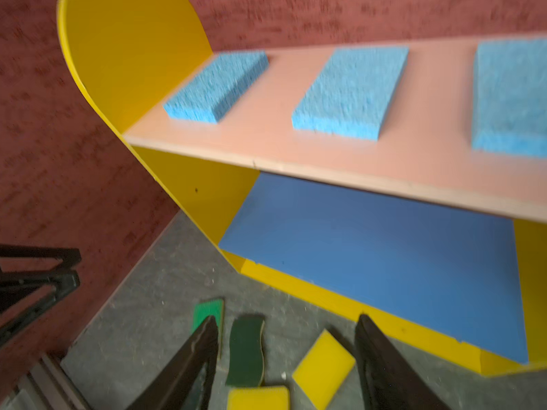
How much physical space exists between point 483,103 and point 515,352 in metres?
0.31

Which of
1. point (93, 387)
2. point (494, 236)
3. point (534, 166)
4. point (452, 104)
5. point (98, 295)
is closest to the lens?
point (534, 166)

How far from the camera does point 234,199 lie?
51.2 cm

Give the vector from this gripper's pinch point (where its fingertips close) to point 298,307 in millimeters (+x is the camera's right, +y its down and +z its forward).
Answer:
(52, 162, 417)

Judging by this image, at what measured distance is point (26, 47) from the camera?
46.8 cm

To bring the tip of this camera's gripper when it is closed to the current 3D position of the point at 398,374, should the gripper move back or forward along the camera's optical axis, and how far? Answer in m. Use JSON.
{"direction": "back", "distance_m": 0.032}

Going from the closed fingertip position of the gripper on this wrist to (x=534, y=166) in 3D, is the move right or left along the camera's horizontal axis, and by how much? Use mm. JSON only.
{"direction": "right", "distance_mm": 152}

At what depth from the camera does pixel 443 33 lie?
34.8 cm

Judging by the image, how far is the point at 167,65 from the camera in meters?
0.32

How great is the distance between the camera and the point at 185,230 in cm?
73.3

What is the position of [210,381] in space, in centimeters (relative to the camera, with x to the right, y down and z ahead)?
(-2.4, 6.3, 9.0)

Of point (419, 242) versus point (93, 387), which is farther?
point (93, 387)

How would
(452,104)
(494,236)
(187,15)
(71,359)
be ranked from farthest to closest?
1. (71,359)
2. (494,236)
3. (187,15)
4. (452,104)

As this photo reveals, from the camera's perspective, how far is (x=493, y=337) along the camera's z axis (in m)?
0.29

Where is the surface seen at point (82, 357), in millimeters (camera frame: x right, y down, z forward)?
(-458, 344, 580)

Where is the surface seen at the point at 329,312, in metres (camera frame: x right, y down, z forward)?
(0.121, 0.213, 0.490)

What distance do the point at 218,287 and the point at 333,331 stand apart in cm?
29.3

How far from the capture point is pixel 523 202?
0.12 metres

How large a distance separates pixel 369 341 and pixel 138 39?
0.36 meters

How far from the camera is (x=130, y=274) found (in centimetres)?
74.1

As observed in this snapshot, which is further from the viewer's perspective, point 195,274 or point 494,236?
point 195,274

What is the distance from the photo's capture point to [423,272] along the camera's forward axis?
353 millimetres

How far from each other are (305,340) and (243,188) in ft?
1.08

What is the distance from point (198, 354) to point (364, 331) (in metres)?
0.06

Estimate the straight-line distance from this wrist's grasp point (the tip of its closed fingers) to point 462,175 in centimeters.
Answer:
13.9

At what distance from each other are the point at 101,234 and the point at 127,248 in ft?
0.29

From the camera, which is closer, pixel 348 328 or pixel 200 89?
pixel 200 89
